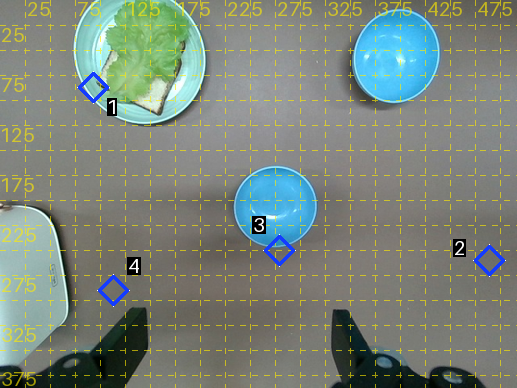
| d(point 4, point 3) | 31.6 cm |
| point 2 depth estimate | 59.7 cm |
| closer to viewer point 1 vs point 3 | point 1 |
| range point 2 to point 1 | 76.8 cm |
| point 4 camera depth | 57.5 cm |
